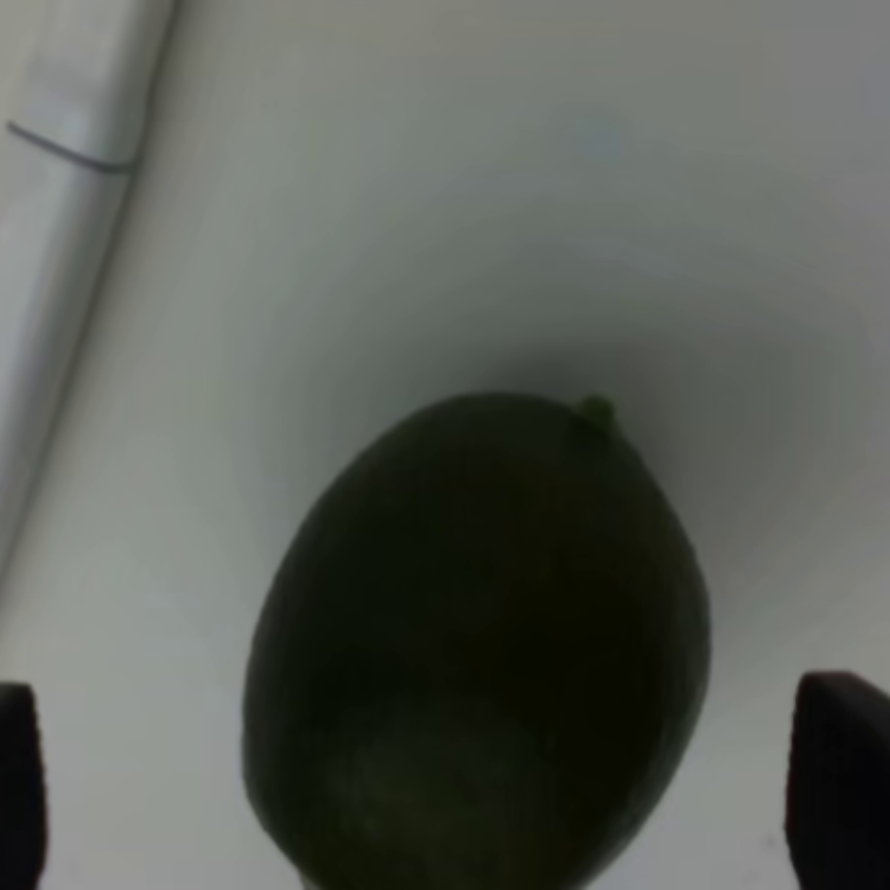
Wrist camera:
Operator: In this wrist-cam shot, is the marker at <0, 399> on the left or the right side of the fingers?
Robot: left
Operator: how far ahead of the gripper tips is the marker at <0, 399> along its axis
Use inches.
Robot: 3.1
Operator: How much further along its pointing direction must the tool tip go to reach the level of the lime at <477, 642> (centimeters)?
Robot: 1.2
